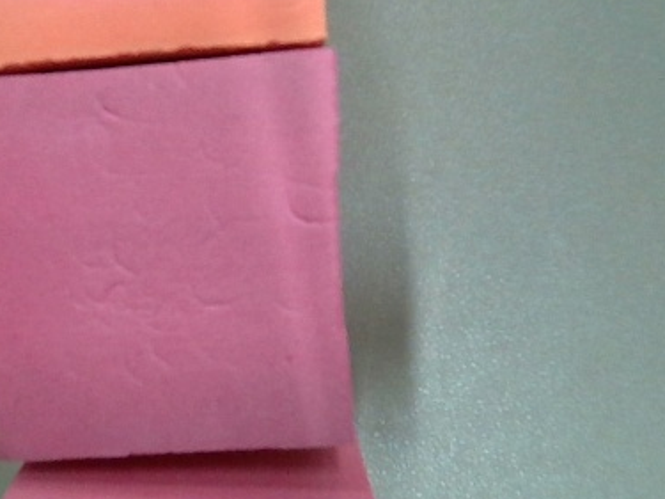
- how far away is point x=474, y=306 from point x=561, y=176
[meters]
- 0.035 m
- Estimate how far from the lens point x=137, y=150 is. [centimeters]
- 9.6 cm, roughly.
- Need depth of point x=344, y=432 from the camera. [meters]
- 0.106 m, roughly.
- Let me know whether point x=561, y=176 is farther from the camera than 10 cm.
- yes
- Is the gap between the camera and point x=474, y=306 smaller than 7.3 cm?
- no
